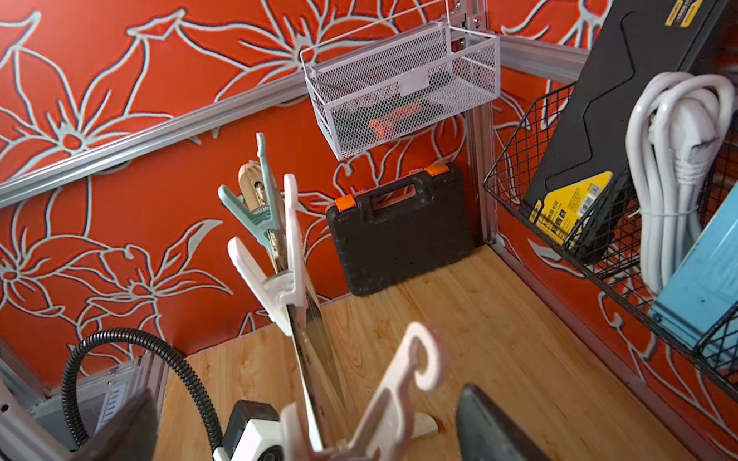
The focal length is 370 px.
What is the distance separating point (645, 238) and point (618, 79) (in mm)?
127

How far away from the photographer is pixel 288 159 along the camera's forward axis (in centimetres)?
67.0

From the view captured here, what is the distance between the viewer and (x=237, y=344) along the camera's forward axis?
2.498 feet

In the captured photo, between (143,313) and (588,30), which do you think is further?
(143,313)

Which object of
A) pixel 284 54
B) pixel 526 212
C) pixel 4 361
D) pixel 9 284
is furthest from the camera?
pixel 4 361

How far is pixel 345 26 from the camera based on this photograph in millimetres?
583

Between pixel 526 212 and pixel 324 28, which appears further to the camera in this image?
pixel 324 28

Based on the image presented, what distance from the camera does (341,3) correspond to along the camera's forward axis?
22.16 inches

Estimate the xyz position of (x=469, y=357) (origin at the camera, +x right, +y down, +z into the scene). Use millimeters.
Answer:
(154, 186, 660)

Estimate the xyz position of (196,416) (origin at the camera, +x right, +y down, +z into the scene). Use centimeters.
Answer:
(-31.0, 30.7, 65.6)

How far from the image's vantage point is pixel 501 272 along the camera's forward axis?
0.786 metres

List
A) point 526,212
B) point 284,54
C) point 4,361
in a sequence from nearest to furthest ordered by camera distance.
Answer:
1. point 526,212
2. point 284,54
3. point 4,361

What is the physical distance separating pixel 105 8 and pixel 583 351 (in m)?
0.849

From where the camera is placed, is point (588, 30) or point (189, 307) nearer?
point (588, 30)

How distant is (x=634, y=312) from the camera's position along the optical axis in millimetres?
344

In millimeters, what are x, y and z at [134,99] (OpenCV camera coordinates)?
(-375, -194, 531)

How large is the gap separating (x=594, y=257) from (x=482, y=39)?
381 millimetres

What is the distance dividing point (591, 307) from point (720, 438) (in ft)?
0.595

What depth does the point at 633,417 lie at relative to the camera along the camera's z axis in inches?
22.17

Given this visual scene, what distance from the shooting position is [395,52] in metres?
0.604

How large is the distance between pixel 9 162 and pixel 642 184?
81.1 centimetres

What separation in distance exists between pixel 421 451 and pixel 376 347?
175mm

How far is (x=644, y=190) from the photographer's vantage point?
0.319 meters
